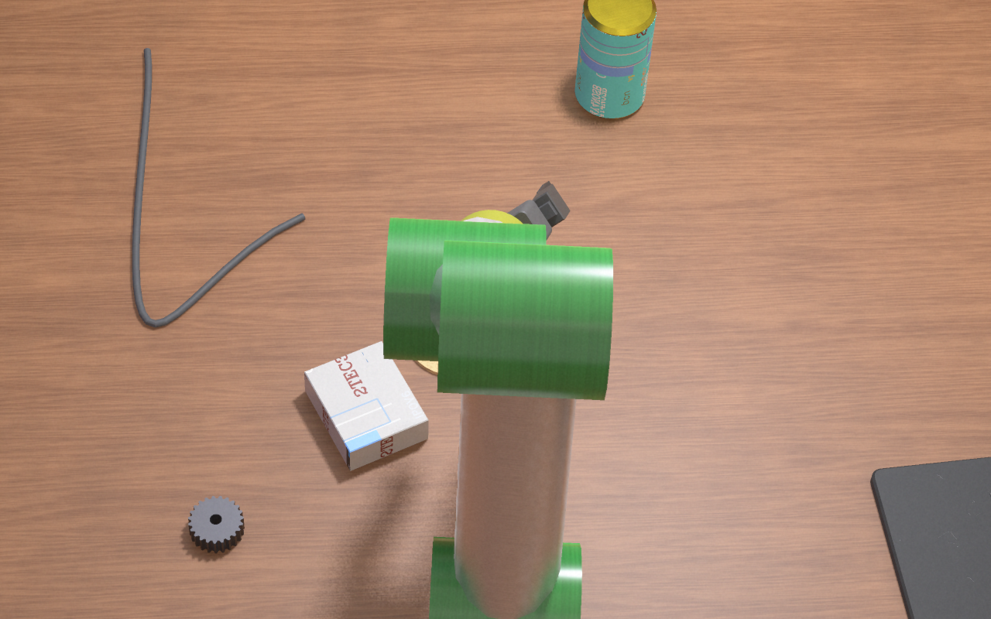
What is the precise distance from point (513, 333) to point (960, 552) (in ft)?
2.073

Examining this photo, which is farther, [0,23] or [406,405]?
[0,23]

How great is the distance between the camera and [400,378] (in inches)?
76.55

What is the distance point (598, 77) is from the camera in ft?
6.934

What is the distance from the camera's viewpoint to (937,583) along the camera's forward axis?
1.870 meters

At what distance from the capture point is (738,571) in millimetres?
1883

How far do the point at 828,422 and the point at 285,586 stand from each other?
482 mm

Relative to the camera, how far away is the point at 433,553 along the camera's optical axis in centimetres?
161.8

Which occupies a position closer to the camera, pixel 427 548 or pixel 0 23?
pixel 427 548

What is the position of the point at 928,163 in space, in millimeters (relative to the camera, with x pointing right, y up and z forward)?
(400, 135, 2143)

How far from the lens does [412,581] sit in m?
1.866

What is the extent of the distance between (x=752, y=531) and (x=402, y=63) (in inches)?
23.09

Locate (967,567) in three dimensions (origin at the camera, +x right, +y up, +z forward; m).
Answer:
(0.382, -0.209, 1.879)

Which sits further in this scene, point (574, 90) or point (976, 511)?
point (574, 90)

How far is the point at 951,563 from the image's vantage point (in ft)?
6.171

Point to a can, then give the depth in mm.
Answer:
[614,56], 2085 mm

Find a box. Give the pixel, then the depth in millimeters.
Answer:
(366,405), 1927 millimeters

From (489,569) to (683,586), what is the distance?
0.350m

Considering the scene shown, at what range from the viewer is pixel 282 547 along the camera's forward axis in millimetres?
1880
